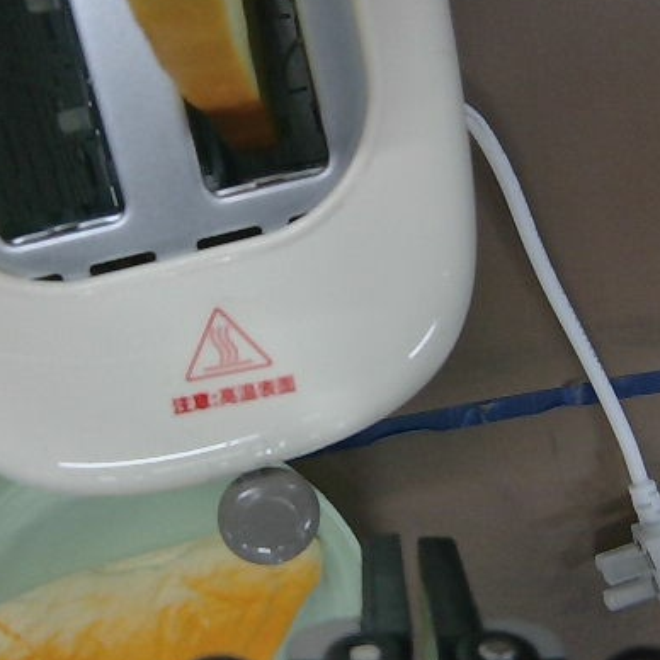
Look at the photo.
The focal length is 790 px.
Prompt: Which way is the grey round knob from the fingertips, left or right, and how far? Use inches.
Response: left 1.3 inches

Prompt: What's the forward offset of the grey round knob from the fingertips along the tool axis? Use inches.
Response: 1.2 inches

